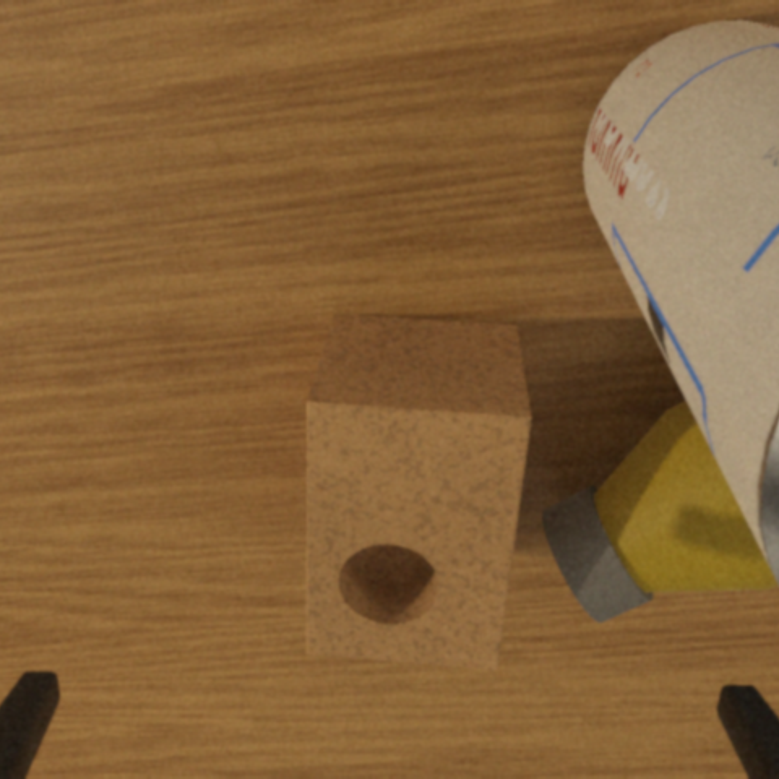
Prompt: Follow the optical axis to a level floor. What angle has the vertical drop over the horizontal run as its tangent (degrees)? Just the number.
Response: 63

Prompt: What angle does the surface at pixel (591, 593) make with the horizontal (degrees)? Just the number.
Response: 7

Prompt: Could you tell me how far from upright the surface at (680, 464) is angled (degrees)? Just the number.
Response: 26

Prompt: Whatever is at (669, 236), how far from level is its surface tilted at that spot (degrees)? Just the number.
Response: 90

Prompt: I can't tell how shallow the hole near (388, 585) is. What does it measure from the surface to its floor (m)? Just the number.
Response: 0.014

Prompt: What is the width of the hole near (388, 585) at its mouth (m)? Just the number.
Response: 0.022

